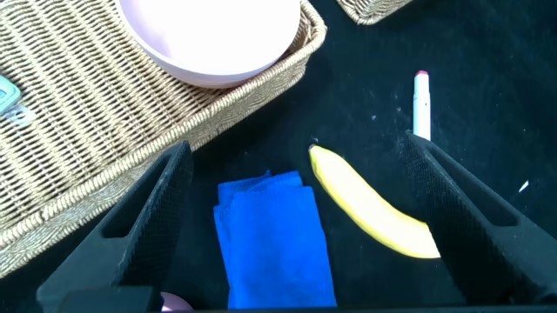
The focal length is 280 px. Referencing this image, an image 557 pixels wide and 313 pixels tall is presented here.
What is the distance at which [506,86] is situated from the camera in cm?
36.9

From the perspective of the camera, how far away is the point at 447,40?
14.66 inches

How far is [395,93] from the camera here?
13.23 inches

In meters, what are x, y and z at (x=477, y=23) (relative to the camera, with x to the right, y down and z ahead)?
(0.287, -0.186, 0.390)

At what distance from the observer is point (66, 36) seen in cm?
27.4

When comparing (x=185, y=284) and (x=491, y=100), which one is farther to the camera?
(x=491, y=100)

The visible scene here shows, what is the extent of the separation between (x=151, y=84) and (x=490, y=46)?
1.442ft

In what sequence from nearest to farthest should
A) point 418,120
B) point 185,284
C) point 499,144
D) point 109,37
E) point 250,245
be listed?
point 250,245 → point 185,284 → point 109,37 → point 418,120 → point 499,144

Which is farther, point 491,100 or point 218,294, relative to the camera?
point 491,100

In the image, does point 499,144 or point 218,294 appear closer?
point 218,294

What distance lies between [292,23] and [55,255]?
28.3 cm

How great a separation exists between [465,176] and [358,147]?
22.3 centimetres

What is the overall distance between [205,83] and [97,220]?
154 mm

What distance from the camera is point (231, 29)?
0.941 feet

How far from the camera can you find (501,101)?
0.362 meters

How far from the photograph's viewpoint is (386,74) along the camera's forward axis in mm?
341

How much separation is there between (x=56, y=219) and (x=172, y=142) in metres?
0.103

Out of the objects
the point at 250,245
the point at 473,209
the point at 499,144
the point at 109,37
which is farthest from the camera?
the point at 499,144

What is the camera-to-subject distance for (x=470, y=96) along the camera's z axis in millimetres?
355

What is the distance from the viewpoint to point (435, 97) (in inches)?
13.59

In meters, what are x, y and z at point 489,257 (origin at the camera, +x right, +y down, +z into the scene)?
(0.056, 0.026, 0.071)

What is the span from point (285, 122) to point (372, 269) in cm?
17.3

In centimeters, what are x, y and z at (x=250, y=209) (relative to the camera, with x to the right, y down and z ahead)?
(-1.9, 4.4, 23.1)
